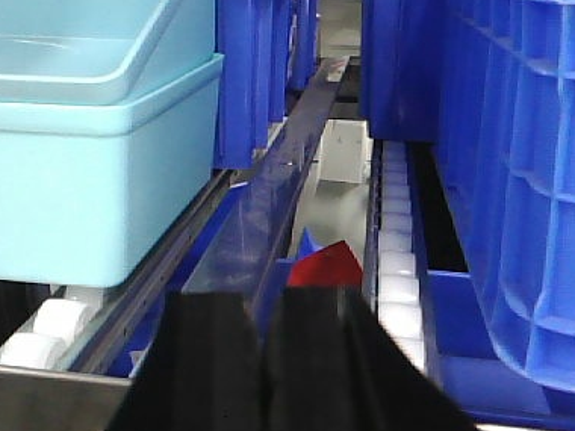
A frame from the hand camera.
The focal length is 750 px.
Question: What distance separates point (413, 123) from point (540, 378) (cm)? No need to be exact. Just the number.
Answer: 45

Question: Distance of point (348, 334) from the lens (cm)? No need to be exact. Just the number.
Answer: 10

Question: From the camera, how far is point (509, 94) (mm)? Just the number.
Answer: 363

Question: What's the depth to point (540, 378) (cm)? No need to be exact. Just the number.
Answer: 33

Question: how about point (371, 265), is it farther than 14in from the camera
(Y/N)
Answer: Y

